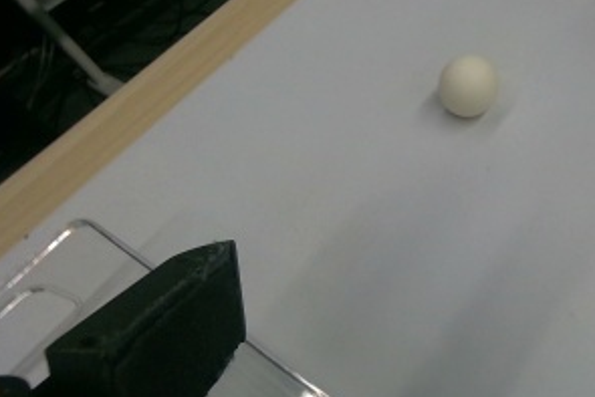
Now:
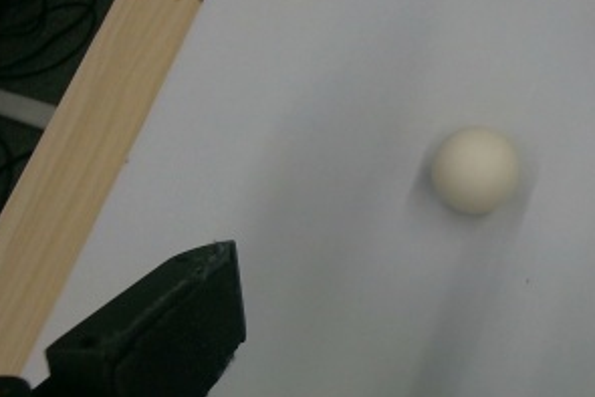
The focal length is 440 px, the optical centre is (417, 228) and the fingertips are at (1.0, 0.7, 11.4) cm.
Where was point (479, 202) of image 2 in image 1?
[464, 102]
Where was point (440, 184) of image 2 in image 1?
[441, 94]
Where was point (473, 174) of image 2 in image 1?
[466, 82]
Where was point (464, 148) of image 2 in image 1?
[460, 66]
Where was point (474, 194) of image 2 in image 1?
[462, 95]
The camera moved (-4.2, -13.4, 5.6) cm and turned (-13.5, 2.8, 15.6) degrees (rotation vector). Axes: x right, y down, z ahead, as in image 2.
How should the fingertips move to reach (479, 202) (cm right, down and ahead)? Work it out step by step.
Match in image 1: (464, 102)
Lens distortion: small
Without the rotation = (464, 102) rotated by (13.5, -2.8, -15.6) degrees = (392, -25)
Disparity in y = -25 - 202 = -227 px
Pixels from centre = -25 - 228 = -253 px
Depth = (focal length * move down - pixels from centre * move ahead) / disparity = (440 * (-13.4) - (-253) * 5.6) / (-227) = (-5896 - (-1416.8)) / (-227) = -4479.2 / (-227) = 19.7 cm
Right of the camera = (x - centre x) * depth / focal length = (479 - 417) * 19.7 / 440 = 2.8 cm
Down from the camera = (y - centre y) * depth / focal length = (202 - 228) * 19.7 / 440 = -1.2 cm
Offset = (right, down, depth) - fingertips = (2.8, -1.2, 19.7) - (1.0, 0.7, 11.4) = (1.8, -1.9, 8.3) cm
Between the fingers? no
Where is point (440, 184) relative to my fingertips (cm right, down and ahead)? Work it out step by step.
Match in image 1: (441, 94)
Lens distortion: small
Without the rotation = (441, 94) rotated by (13.5, -2.8, -15.6) degrees = (365, -28)
Disparity in y = -28 - 184 = -212 px
Pixels from centre = -28 - 228 = -256 px
Depth = (focal length * move down - pixels from centre * move ahead) / disparity = (440 * (-13.4) - (-256) * 5.6) / (-212) = (-5896 - (-1433.6)) / (-212) = -4462.4 / (-212) = 21.0 cm
Right of the camera = (x - centre x) * depth / focal length = (440 - 417) * 21.0 / 440 = 1.1 cm
Down from the camera = (y - centre y) * depth / focal length = (184 - 228) * 21.0 / 440 = -2.1 cm
Offset = (right, down, depth) - fingertips = (1.1, -2.1, 21.0) - (1.0, 0.7, 11.4) = (0.1, -2.8, 9.6) cm
Between the fingers? no
